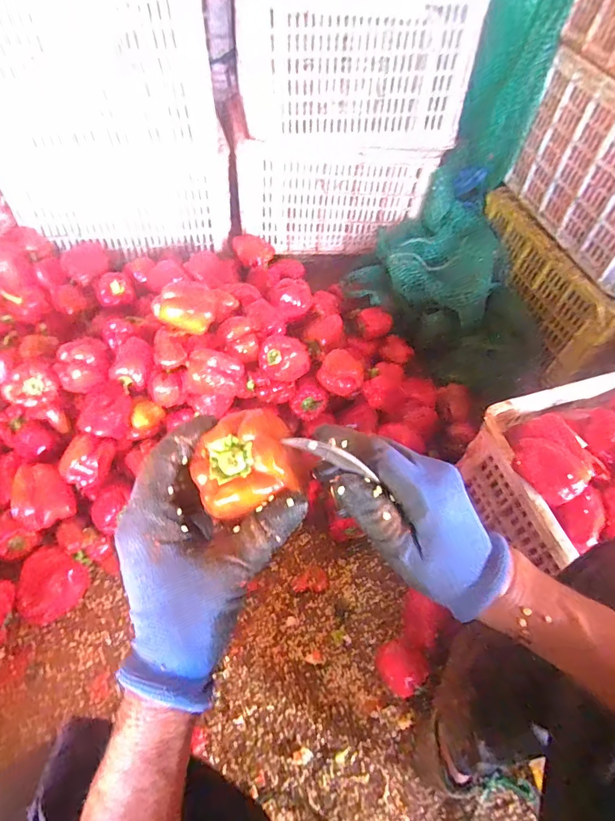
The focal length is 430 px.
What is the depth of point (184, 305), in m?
0.792
